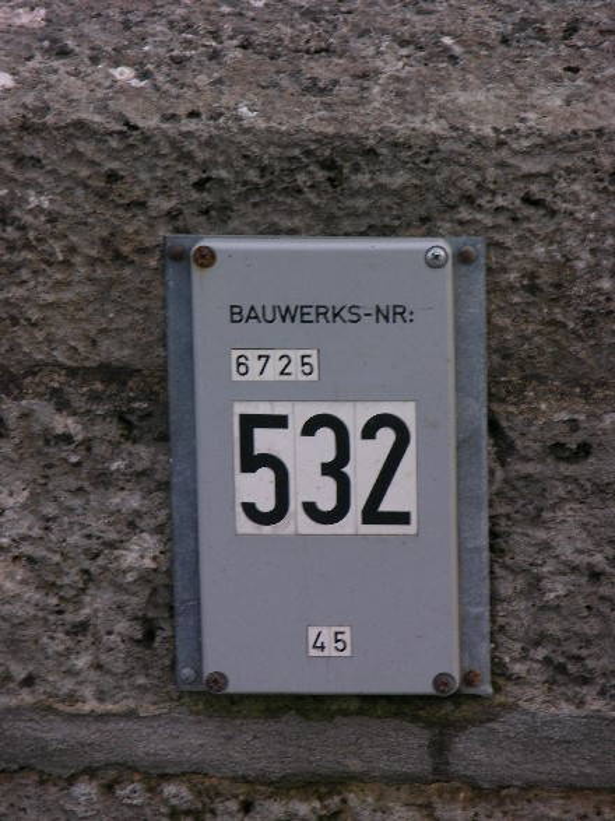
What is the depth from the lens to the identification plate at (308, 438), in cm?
287.0
